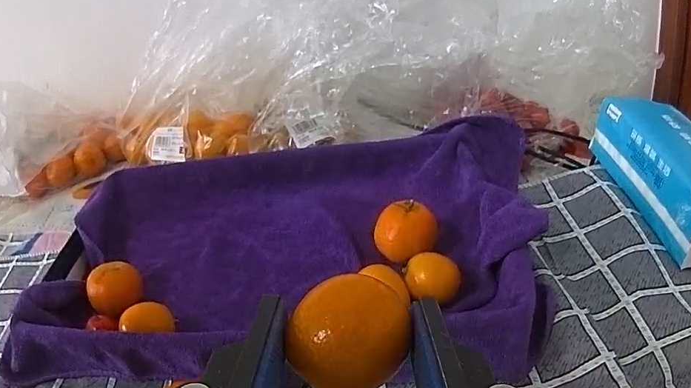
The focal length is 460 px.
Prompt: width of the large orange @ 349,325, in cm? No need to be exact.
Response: About 3 cm

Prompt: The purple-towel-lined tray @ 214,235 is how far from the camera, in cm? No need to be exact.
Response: About 36 cm

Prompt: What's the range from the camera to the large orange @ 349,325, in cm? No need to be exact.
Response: About 10 cm

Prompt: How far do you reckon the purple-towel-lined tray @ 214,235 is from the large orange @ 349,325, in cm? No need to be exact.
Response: About 28 cm

